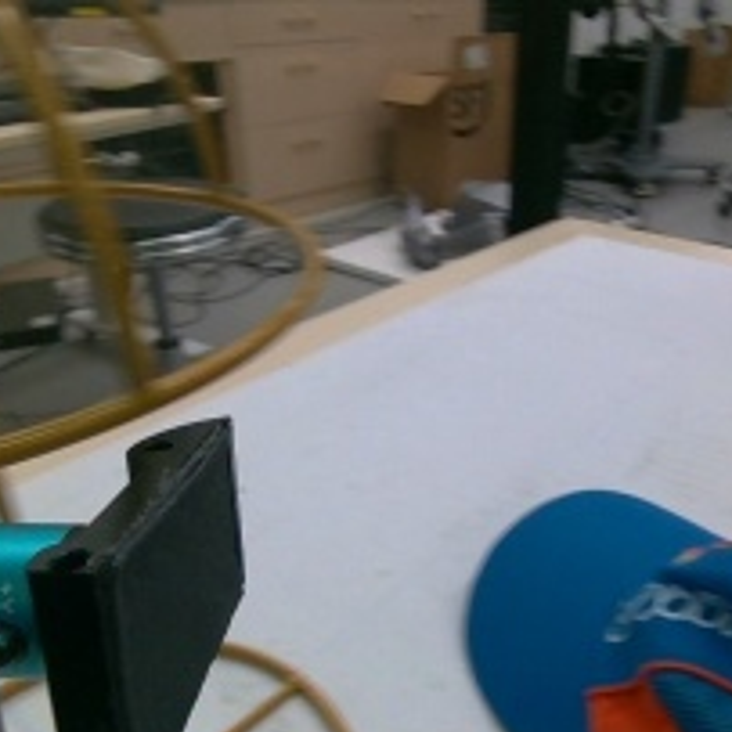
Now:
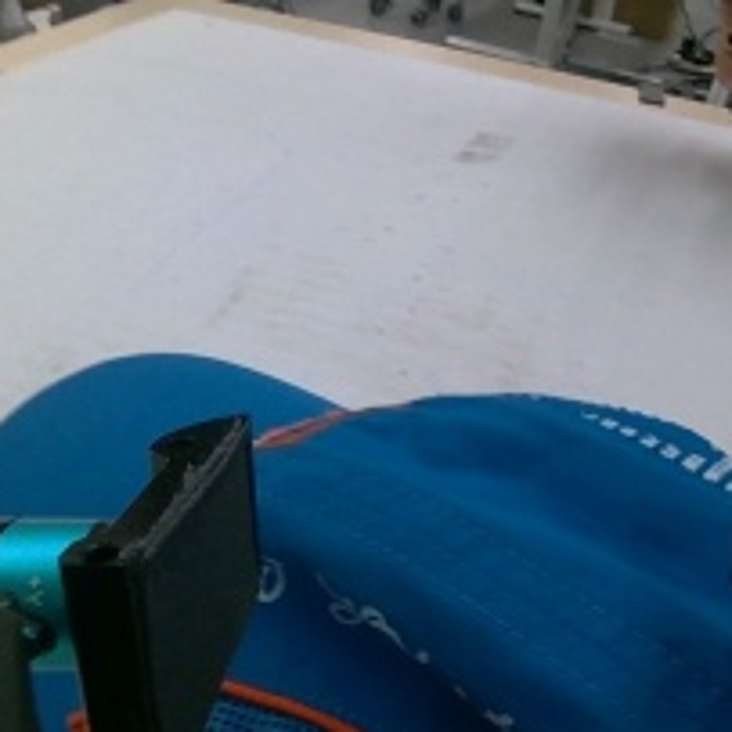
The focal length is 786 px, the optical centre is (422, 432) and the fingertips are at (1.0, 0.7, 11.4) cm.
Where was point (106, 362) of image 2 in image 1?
[568, 494]
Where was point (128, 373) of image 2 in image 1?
[582, 502]
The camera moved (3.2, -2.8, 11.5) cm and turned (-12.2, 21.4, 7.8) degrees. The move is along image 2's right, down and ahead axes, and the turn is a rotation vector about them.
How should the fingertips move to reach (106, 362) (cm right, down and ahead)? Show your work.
In image 1: (568, 494)
Lens distortion: small
Corrected for the turn = (568, 494) rotated by (12.2, -21.4, -7.8) degrees = (266, 324)
Disparity in x = 266 - 106 = 160 px
Pixels from centre = 266 - 422 = -156 px
Depth = (focal length × move right - pixels from centre × move ahead) / disparity = (786 × 3.2 - (-156) × 11.5) / 160 = (2515.2 - (-1794)) / 160 = 4309.2 / 160 = 26.9 cm
Right of the camera = (x - centre x) × depth / focal length = (106 - 422) × 26.9 / 786 = -10.8 cm
Down from the camera = (y - centre y) × depth / focal length = (362 - 432) × 26.9 / 786 = -2.4 cm
From the fingertips = (right, down, depth) - fingertips = (-10.8, -2.4, 26.9) - (1.0, 0.7, 11.4) = (-11.8, -3.1, 15.5) cm
If I closed now, would that point be between the fingertips? no
